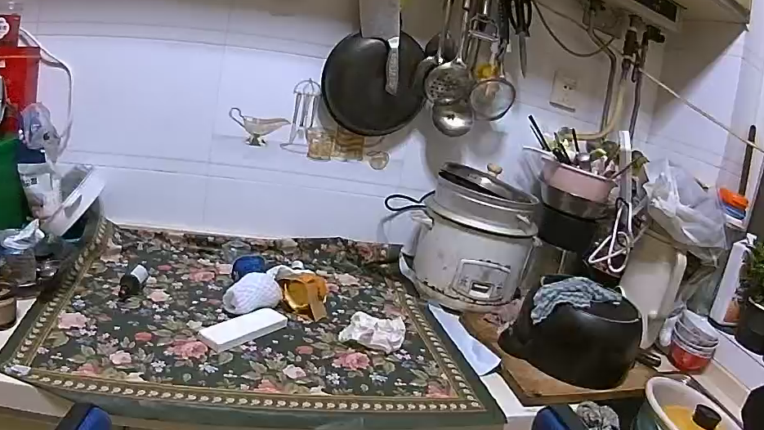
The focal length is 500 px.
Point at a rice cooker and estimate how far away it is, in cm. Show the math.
Pixel: (477, 223)
Opposite edges: (444, 307), (495, 178)
Apparent size = sqrt((495 - 444)^2 + (307 - 178)^2) = 139 px
Physical size: about 28.3 cm
Depth = focal length * physical size / apparent size = 500 * 28.3 / 139 = 101.8 cm
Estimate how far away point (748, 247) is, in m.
0.835
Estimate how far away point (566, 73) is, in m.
1.081
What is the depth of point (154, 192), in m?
1.073
